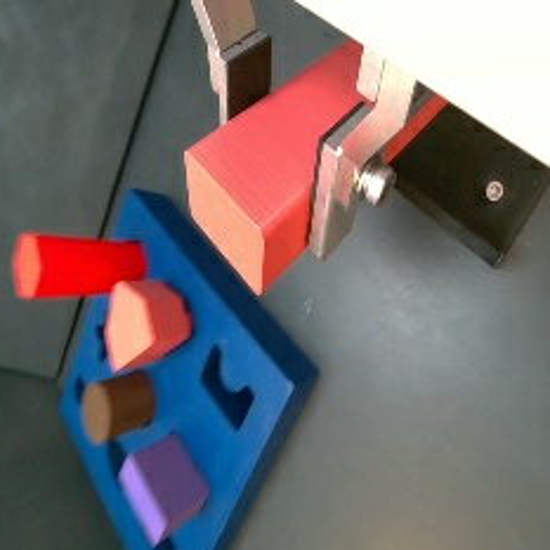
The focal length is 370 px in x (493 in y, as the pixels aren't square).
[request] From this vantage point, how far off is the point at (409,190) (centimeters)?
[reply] It's about 22.8 centimeters away.
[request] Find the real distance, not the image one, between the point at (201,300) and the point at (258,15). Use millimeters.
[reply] It comes to 210 millimeters.
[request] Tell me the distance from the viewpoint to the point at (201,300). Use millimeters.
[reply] Around 318 millimeters.
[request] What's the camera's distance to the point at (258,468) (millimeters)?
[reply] Its depth is about 307 millimeters.
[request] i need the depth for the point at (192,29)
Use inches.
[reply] That's 15.3 inches.
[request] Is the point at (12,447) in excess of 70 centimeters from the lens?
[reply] no
